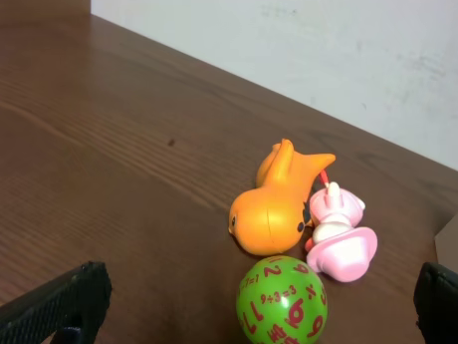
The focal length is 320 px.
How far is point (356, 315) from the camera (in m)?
0.289
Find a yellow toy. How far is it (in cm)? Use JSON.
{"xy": [267, 224], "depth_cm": 27.3}
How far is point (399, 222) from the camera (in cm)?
41.6
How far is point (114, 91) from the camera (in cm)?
46.2
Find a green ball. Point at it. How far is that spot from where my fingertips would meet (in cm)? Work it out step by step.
Where the fingertips would meet: at (254, 280), depth ≈ 9.5 cm
Green ball: at (282, 307), depth ≈ 21.0 cm
Ahead = object depth - fingertip depth = 21.0 - 9.5 = 11.5 cm
Right of the fingertips ≈ 1.7 cm
Down from the fingertips ≈ 5.9 cm
Total distance = √(ahead² + right² + down²) = √(11.5² + 1.7² + 5.9²) = 13.0 cm
